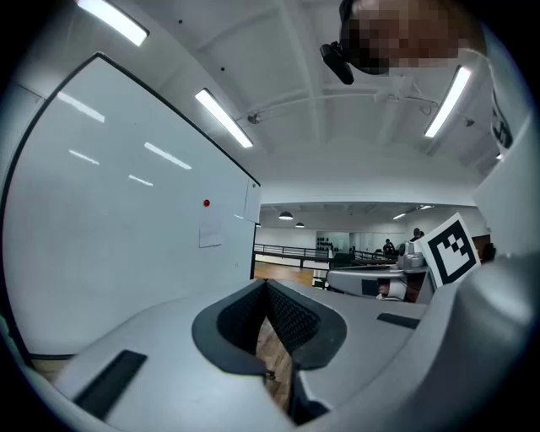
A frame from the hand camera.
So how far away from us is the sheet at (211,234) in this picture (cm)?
Maybe 54.7 cm.
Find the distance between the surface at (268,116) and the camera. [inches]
About 79.8 in.
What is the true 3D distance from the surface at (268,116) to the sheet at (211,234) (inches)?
97.0 in or so.
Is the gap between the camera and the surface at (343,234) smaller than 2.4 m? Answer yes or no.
No.
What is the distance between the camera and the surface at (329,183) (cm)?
It's about 297.0 cm away.
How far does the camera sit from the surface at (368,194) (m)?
About 2.695 m from the camera.
